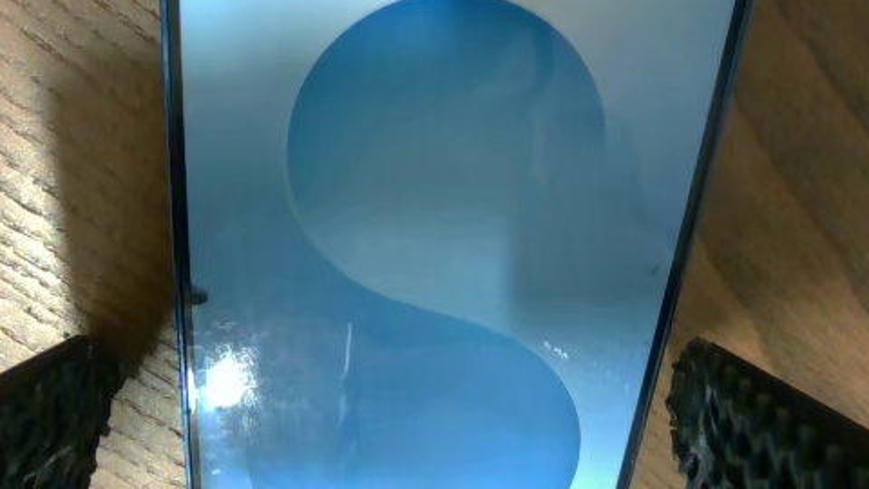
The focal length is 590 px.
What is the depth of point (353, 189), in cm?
8.8
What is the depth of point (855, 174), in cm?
9.7
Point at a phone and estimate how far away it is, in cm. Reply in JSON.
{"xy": [457, 0], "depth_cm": 8.0}
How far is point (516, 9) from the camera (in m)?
0.080
